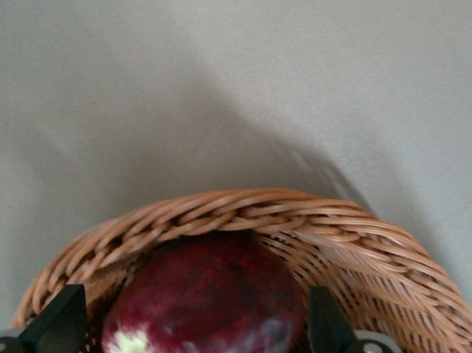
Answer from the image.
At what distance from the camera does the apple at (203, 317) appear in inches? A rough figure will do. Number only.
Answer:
6
